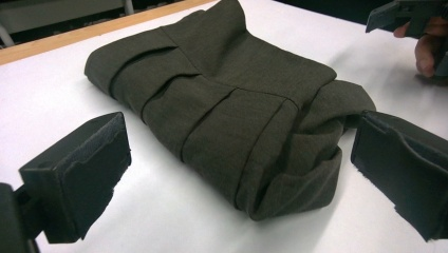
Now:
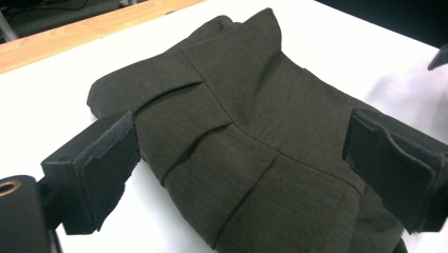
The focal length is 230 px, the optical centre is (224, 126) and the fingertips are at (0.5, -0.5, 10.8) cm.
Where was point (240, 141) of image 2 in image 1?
[205, 84]
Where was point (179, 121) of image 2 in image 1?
[155, 71]
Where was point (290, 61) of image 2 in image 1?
[253, 37]
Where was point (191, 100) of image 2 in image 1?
[167, 59]
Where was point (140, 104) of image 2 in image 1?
[125, 61]
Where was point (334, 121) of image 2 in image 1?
[288, 73]
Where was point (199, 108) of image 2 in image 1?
[172, 62]
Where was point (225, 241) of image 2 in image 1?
[188, 147]
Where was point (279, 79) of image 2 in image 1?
[244, 49]
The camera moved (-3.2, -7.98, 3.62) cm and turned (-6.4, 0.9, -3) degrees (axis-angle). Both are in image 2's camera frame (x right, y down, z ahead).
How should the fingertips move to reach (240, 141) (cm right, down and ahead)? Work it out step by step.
In image 1: (205, 84)
Lens distortion: small
With the camera's turn undone = (205, 84) rotated by (6.4, -0.9, 3) degrees = (204, 56)
Shift in y = 56 − 141 = -85 px
Pixels from centre = 56 − 126 = -70 px
Depth = (focal length × move down − pixels from centre × move ahead) ÷ shift = (230 × (-7.98) − (-70) × 3.62) ÷ (-85) = (-1835.4 − (-253.4)) ÷ (-85) = -1582 ÷ (-85) = 18.6 cm
Right of the camera = (x − centre x) × depth ÷ focal length = (240 − 224) × 18.6 ÷ 230 = 1.3 cm
Down from the camera = (y − centre y) × depth ÷ focal length = (141 − 126) × 18.6 ÷ 230 = 1.2 cm
Offset = (right, down, depth) − fingertips = (1.3, 1.2, 18.6) − (0.5, -0.5, 10.8) = (0.8, 1.7, 7.8) cm
Would closing now pinch that exact spot? no
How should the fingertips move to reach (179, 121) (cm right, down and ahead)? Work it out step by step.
In image 1: (155, 71)
Lens distortion: small
With the camera's turn undone = (155, 71) rotated by (6.4, -0.9, 3) degrees = (152, 39)
Shift in y = 39 − 121 = -82 px
Pixels from centre = 39 − 126 = -87 px
Depth = (focal length × move down − pixels from centre × move ahead) ÷ shift = (230 × (-7.98) − (-87) × 3.62) ÷ (-82) = (-1835.4 − (-314.94)) ÷ (-82) = -1520.46 ÷ (-82) = 18.5 cm
Right of the camera = (x − centre x) × depth ÷ focal length = (179 − 224) × 18.5 ÷ 230 = -3.6 cm
Down from the camera = (y − centre y) × depth ÷ focal length = (121 − 126) × 18.5 ÷ 230 = -0.4 cm
Offset = (right, down, depth) − fingertips = (-3.6, -0.4, 18.5) − (0.5, -0.5, 10.8) = (-4.1, 0.1, 7.7) cm
Would closing now pinch that exact spot? no
